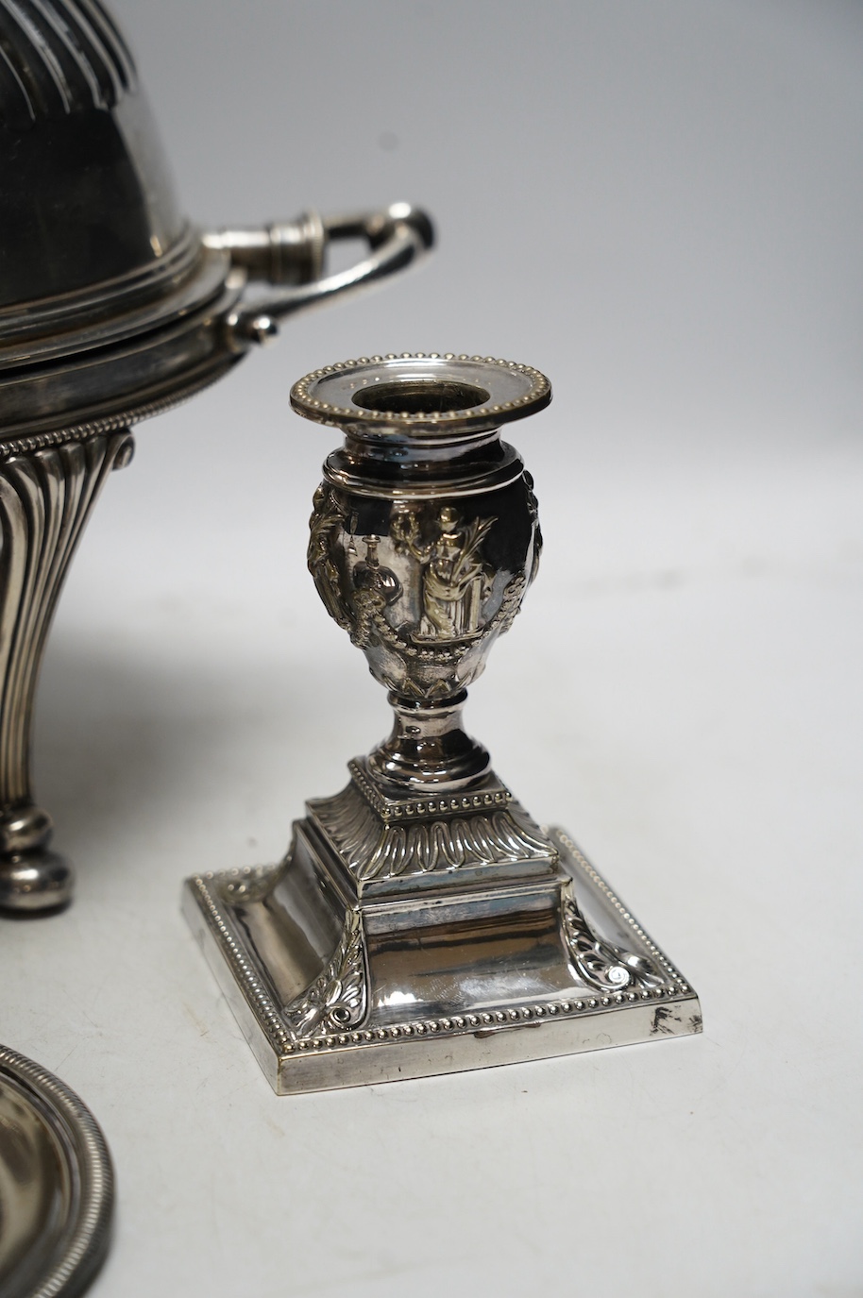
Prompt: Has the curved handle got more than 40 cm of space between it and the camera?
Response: Yes.

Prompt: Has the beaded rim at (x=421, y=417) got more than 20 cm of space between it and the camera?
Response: Yes.

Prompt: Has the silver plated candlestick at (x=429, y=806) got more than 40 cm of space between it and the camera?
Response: Yes.

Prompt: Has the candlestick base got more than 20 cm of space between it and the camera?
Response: Yes.

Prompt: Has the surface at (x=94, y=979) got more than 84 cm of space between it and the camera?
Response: No.

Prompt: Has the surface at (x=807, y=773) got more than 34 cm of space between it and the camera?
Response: Yes.

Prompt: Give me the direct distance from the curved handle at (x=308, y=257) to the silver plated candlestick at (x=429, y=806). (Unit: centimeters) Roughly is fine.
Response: 18

